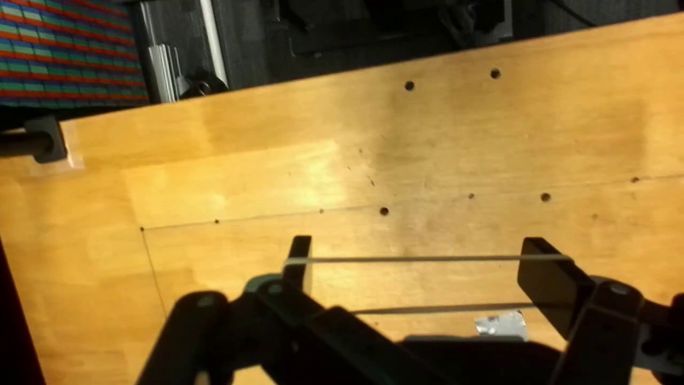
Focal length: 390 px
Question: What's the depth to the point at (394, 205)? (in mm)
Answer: ~406 mm

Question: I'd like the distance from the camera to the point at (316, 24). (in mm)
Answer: ~1140 mm

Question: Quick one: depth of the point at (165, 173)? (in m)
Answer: ~0.444 m

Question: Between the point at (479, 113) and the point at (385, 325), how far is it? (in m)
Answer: ~0.253 m

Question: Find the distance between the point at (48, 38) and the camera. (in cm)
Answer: ~83.5 cm

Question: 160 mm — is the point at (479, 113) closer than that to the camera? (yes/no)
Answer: No

